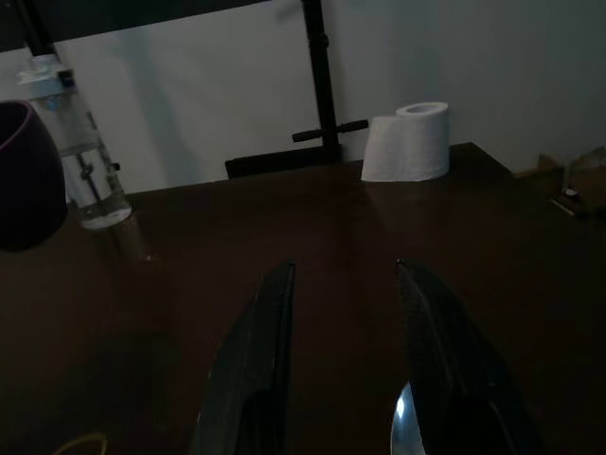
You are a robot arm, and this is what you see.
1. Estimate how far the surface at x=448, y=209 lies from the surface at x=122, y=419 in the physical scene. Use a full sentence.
Going straight from the surface at x=122, y=419 to the surface at x=448, y=209 covers 36.6 centimeters.
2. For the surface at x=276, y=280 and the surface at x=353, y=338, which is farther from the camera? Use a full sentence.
Between the surface at x=276, y=280 and the surface at x=353, y=338, the one lying at greater depth is the surface at x=353, y=338.
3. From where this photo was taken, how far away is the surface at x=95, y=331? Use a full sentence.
Along the camera's viewing axis, the surface at x=95, y=331 is 34.3 centimeters out.
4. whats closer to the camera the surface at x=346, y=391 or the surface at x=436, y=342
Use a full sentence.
The surface at x=346, y=391 and the surface at x=436, y=342 differ in depth, and the closer of them is the surface at x=436, y=342.
